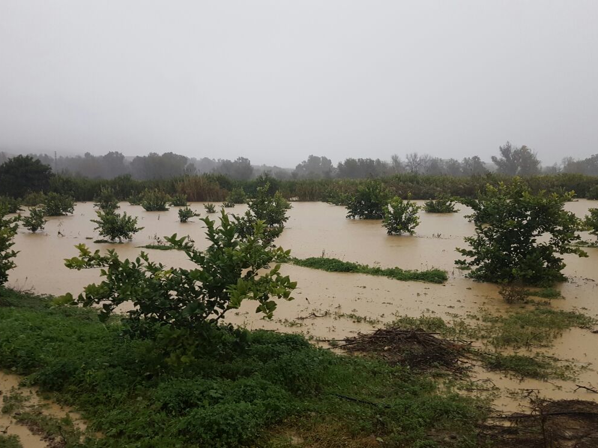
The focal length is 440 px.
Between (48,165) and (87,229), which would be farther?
(48,165)

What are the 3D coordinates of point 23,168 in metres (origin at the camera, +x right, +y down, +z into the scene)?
(-13.51, -2.71, 20.59)

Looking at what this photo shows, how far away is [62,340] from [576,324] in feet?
18.3

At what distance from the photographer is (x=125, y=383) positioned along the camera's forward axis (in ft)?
11.0

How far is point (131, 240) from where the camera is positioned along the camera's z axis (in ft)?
35.4

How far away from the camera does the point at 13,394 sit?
3.32m

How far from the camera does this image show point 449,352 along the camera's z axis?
14.2ft

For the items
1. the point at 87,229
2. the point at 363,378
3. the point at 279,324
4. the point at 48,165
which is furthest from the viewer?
the point at 48,165

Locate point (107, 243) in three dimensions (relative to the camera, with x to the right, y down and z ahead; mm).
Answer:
(-4661, 483, 10366)

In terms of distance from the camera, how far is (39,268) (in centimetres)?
784

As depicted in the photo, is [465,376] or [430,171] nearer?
[465,376]

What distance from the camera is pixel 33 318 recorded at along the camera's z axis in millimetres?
4643

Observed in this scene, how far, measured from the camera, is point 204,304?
363cm

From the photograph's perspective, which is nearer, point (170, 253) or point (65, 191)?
point (170, 253)

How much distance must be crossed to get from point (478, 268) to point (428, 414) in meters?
4.70

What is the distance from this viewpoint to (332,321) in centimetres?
536

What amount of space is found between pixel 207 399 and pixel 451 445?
1617mm

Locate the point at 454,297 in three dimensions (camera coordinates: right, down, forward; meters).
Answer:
(2.20, 1.05, 6.46)

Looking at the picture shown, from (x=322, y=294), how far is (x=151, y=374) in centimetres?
336

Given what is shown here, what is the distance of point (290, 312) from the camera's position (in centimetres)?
566

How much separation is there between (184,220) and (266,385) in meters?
11.7

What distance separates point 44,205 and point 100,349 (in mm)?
14309

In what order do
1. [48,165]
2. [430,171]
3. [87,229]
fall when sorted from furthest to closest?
[430,171] → [48,165] → [87,229]
